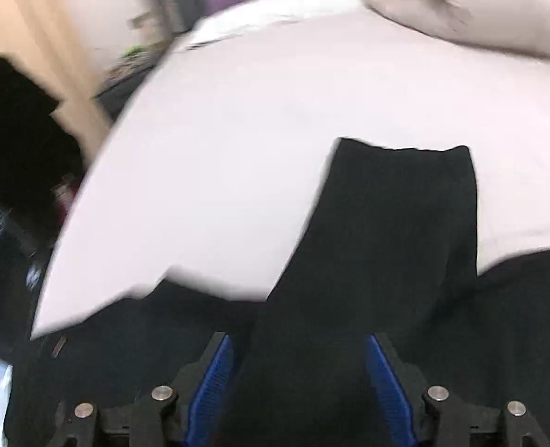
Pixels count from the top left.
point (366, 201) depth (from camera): 28.2cm
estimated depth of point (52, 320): 32.7cm
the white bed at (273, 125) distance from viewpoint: 45.5cm
